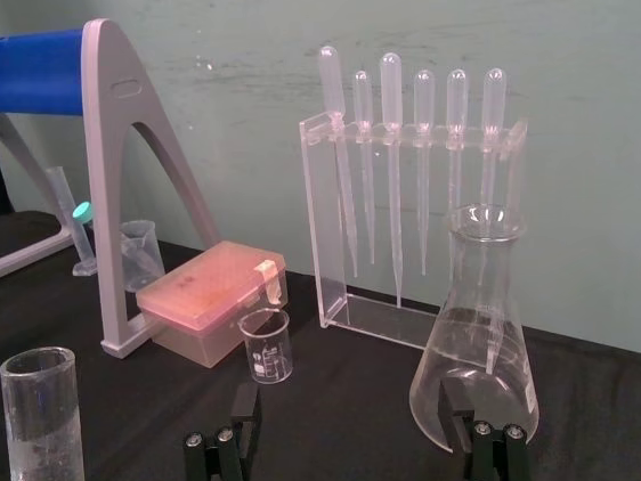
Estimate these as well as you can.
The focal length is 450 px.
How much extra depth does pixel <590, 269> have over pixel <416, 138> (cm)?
27.0 cm.
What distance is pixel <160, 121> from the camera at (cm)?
40.2 cm.
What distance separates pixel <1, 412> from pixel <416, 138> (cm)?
38.9 cm.
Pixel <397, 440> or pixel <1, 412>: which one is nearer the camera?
Pixel <397, 440>.
